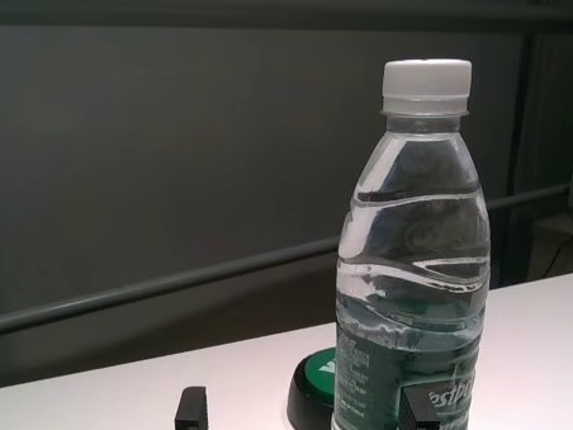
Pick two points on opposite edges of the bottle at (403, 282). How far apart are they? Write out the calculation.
Actual size ≈ 6.2 cm
Opposite edges: (338, 280), (487, 286)
Apparent size = sqrt((487 - 338)^2 + (286 - 280)^2) = 149 px
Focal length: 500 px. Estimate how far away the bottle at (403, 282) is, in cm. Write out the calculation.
Depth = focal length * actual size / apparent size = 500 * 6.2 / 149 = 20.8 cm
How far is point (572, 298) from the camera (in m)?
0.520
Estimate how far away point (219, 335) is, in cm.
98.5
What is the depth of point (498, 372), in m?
0.401
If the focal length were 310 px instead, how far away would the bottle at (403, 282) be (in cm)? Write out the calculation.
Depth = focal length * actual size / apparent size = 310 * 6.2 / 149 = 12.9 cm
